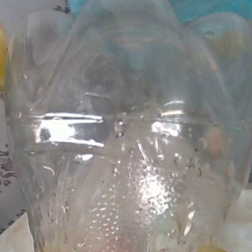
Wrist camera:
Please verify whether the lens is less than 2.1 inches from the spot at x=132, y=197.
no
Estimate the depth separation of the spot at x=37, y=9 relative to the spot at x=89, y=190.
roughly 20.8 inches
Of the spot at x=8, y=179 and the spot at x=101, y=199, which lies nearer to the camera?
the spot at x=101, y=199
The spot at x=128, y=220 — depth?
roughly 2.9 inches
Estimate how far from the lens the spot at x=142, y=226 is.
roughly 2.9 inches
